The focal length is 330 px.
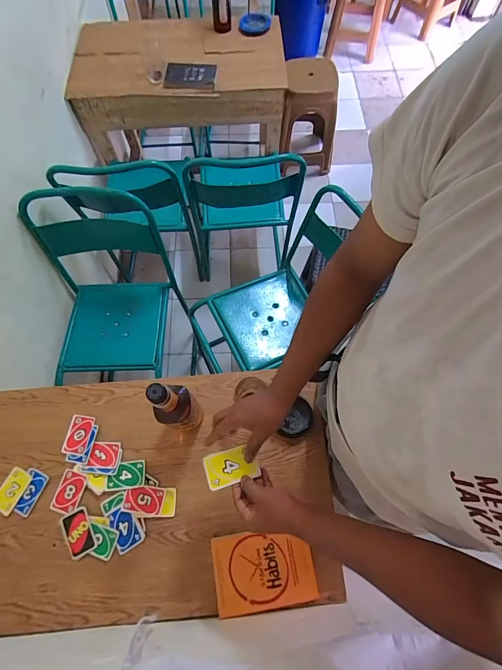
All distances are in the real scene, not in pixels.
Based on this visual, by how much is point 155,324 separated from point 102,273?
1.854ft

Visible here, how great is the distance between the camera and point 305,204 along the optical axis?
5.983 ft

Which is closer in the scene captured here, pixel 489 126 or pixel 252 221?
pixel 489 126

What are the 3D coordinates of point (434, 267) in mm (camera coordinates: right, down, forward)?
(138, -51, 246)

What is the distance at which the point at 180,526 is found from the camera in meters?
0.69

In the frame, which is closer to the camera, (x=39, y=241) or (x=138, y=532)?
(x=138, y=532)

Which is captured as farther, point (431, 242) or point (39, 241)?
point (39, 241)

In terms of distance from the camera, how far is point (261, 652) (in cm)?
45.8

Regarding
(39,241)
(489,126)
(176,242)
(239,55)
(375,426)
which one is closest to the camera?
(489,126)

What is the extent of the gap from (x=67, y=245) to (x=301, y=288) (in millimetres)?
795

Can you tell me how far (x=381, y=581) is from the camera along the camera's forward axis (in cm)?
38.1

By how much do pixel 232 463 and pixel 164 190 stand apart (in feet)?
2.92

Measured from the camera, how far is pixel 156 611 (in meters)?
0.64

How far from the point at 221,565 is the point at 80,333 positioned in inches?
32.45

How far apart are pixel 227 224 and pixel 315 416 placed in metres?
0.86

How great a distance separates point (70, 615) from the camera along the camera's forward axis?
2.069 feet

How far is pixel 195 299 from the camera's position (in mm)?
1662

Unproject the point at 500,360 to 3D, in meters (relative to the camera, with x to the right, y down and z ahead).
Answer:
(0.154, 0.016, 0.203)

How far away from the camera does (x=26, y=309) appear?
3.169 ft

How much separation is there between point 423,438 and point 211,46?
1.64 metres

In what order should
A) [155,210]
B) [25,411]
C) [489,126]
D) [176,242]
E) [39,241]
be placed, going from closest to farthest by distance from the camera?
[489,126] → [25,411] → [39,241] → [155,210] → [176,242]

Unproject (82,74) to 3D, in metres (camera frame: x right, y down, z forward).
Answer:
(-0.581, -0.899, 1.133)

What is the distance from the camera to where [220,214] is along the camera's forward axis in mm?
1217
